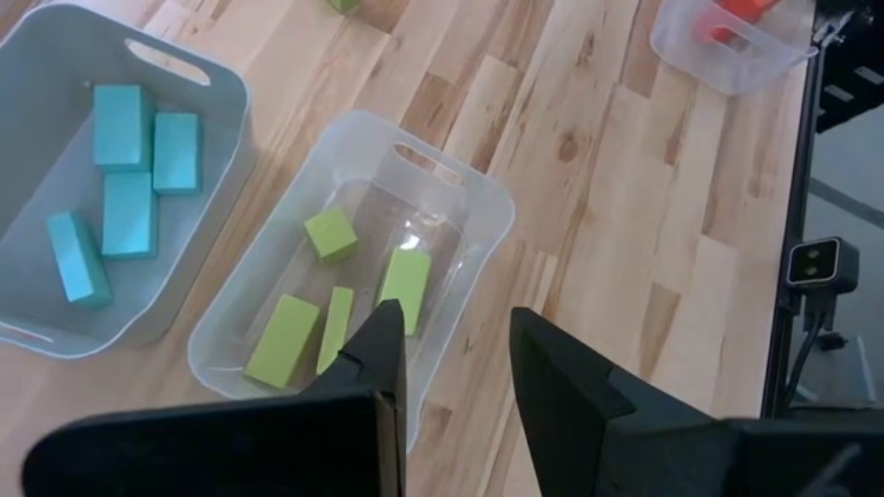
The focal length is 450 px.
Actual length of the lime green block seen at (278, 352), please. Roughly is fine.
Answer:
6 centimetres
How broad is the lime green block seen at (278, 352)? Roughly is fine.
Answer:
3 centimetres
What's the as-the-crow-flies distance from the cyan cube seen at (125, 104) to the lime green block seen at (278, 352)? Roughly is fine.
Answer:
21 centimetres
